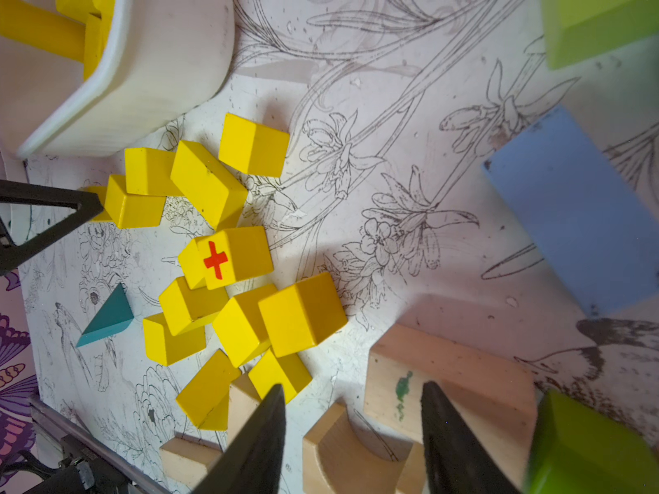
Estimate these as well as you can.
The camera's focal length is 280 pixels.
Q: To get the white bin at (x=168, y=52) centred in the shot as soon as possible, should the camera turn right or left?
A) right B) left
A: B) left
Q: If a loop walks image rows from top to bottom, which of the yellow cube at (x=303, y=313) or the yellow block at (x=212, y=189) does it hit last?
A) the yellow block B) the yellow cube
A: B) the yellow cube
Q: If the photo were a map with north at the top, would the yellow block at (x=212, y=189) be south of the yellow cube at (x=303, y=313)?
A) no B) yes
A: A) no
Q: Panning which way, left or right, would carry the yellow block at (x=212, y=189) out of view before it ever reaches the centre?
A) left B) right
A: B) right
